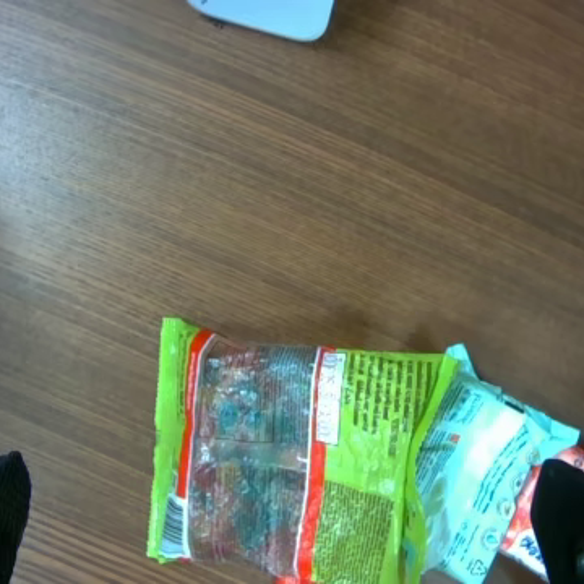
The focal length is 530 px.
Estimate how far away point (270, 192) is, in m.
0.321
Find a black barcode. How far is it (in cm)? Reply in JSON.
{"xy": [172, 549], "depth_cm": 27.9}
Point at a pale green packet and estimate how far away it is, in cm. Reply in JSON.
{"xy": [302, 518], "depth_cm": 26.6}
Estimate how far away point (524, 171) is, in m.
0.325
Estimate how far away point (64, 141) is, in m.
0.319
